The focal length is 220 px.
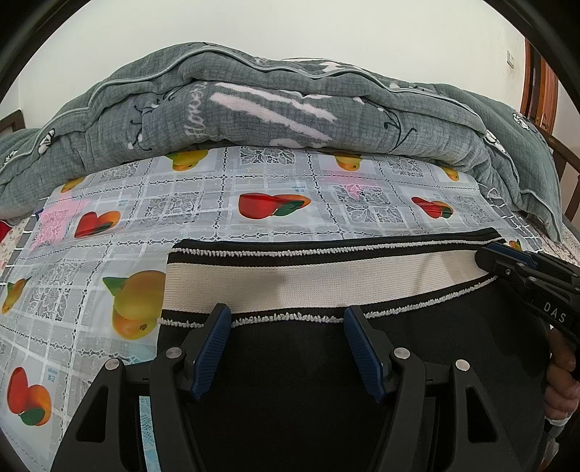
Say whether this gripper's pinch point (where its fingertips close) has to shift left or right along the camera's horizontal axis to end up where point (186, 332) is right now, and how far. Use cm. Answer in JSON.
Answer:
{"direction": "left", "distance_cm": 5.4}

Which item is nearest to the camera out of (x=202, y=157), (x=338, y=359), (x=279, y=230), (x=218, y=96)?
(x=338, y=359)

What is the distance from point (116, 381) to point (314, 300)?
105 millimetres

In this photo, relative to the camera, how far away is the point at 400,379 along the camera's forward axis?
61mm

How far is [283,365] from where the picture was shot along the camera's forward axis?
101mm

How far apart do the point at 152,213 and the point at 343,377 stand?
0.257 metres

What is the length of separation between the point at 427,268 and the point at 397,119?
0.285 m

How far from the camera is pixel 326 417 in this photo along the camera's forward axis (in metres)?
0.083

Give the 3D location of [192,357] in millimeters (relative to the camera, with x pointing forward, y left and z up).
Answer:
(70, 34, -39)

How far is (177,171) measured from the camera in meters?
0.273

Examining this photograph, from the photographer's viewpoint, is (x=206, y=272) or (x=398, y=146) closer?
(x=206, y=272)

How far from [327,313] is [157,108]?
371mm

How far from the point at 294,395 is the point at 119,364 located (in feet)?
0.259

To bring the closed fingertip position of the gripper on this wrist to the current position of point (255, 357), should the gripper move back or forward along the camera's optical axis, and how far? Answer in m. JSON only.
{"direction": "back", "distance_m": 0.027}

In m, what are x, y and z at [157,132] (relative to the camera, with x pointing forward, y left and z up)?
(0.265, 0.198, 0.182)

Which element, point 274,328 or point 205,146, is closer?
point 274,328

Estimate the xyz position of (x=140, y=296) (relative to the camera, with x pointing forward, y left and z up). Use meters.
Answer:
(0.145, 0.114, -0.035)

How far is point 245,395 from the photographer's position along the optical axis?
0.295ft

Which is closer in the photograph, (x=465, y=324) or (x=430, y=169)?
(x=465, y=324)

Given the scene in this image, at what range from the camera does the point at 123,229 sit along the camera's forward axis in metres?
0.208

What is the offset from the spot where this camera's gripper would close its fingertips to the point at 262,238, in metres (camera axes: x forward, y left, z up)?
(0.079, 0.022, 0.047)

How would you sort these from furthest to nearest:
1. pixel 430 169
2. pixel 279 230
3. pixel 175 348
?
pixel 430 169 > pixel 279 230 > pixel 175 348

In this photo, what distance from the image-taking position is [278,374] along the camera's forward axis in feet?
0.322

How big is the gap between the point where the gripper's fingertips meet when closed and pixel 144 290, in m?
0.114

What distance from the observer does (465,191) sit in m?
0.333

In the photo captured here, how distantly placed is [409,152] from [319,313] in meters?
0.366

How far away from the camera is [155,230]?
0.208 meters
